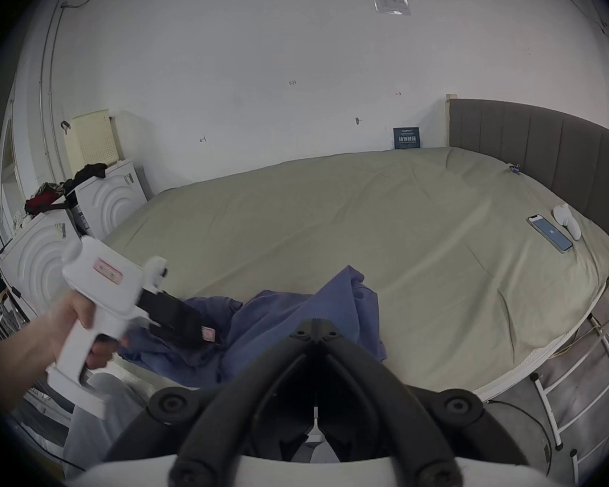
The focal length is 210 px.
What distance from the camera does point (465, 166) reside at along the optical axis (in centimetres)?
59.2

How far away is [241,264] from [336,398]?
358 millimetres

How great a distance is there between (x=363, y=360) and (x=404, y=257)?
30.8 centimetres

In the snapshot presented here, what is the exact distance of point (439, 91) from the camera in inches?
33.43

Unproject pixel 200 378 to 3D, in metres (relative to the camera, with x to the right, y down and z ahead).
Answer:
(-0.129, 0.165, 0.199)

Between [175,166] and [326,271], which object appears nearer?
[326,271]

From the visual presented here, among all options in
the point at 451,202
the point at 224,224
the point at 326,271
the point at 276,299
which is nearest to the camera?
the point at 276,299

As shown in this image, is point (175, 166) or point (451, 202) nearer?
point (451, 202)

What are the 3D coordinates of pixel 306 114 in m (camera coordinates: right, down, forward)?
(0.000, -0.734, 1.033)

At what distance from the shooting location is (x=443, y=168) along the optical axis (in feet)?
2.011

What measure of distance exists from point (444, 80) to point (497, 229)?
1.168 m

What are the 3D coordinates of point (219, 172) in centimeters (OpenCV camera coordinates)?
(-57.4, -46.5, 125.2)

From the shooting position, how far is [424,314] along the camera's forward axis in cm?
23.8

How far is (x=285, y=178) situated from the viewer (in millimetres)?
827

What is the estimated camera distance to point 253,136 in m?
1.116

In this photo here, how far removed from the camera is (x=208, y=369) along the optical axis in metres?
0.207

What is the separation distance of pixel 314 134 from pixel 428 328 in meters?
1.159

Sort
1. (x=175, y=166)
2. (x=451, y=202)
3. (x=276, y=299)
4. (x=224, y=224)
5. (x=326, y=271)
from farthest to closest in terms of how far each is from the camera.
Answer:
(x=175, y=166) > (x=224, y=224) > (x=451, y=202) > (x=326, y=271) > (x=276, y=299)

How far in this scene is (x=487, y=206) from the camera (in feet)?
1.261

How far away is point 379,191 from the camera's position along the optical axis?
0.557m

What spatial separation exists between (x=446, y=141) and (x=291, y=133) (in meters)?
0.994

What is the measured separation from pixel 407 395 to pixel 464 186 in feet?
2.167
